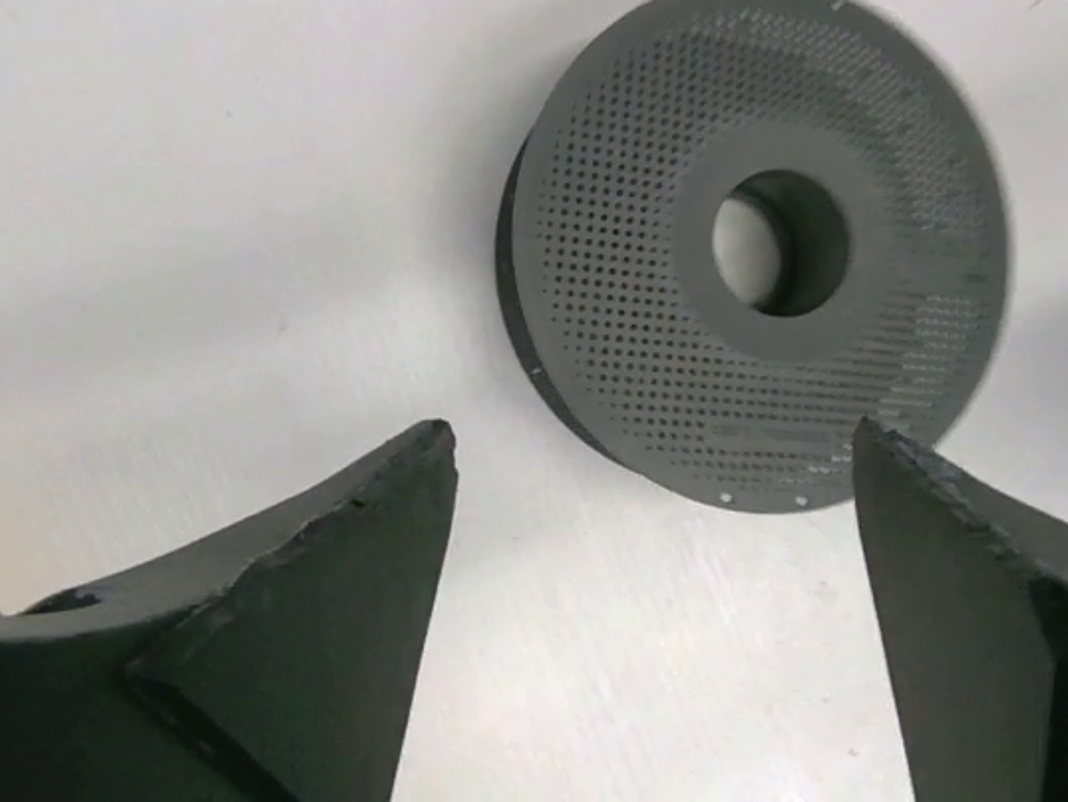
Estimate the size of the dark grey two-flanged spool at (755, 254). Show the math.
True span ≈ 20.4 cm
Edge pixels: (634, 471), (886, 21)
Span in the image = √((886 - 634)² + (471 - 21)²) = 516 px
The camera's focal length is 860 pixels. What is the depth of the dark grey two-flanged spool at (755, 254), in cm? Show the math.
Distance = focal length × true span / span in the image = 860 × 20.4 / 516 = 34.0 cm
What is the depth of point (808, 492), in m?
0.322
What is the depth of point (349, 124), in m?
0.345
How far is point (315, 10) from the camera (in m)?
0.343
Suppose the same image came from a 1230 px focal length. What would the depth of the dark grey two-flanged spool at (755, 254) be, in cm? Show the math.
Distance = focal length × true span / span in the image = 1230 × 20.4 / 516 = 48.6 cm
